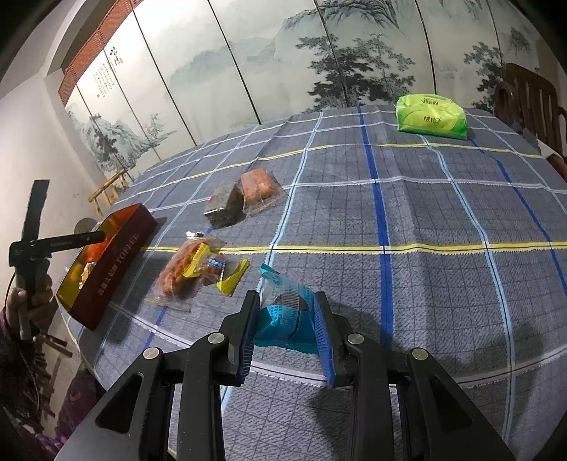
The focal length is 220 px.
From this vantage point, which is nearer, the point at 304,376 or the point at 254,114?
the point at 304,376

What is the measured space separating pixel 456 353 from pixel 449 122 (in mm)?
355

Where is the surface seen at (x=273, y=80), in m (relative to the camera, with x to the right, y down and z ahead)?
(-0.058, -0.811, 0.892)

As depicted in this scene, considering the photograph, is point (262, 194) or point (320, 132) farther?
point (320, 132)

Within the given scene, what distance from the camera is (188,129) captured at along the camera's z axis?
1215mm

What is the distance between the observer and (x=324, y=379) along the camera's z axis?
120 mm

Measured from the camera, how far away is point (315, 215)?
23.1 centimetres

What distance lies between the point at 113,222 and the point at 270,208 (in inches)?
15.90

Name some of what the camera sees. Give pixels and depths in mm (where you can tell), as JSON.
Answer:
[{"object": "green pack", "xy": [431, 117], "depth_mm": 264}, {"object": "orange-and-yellow snack bag", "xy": [191, 266], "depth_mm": 207}, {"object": "dark-and-orange clear pack", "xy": [245, 199]}, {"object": "tabletop", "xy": [425, 213], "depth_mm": 184}, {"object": "blue snack packet", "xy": [287, 316], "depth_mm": 102}]

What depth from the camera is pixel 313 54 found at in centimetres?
73.9

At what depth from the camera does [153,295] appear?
8.68 inches

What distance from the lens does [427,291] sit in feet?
0.442

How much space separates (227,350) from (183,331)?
0.439 ft

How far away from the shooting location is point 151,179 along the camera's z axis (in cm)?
62.6

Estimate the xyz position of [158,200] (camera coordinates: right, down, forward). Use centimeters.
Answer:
(-28.8, -9.1, 43.7)

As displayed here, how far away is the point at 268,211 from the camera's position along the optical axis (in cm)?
26.5

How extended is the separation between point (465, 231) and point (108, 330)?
0.432m

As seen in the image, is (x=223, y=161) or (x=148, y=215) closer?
(x=148, y=215)
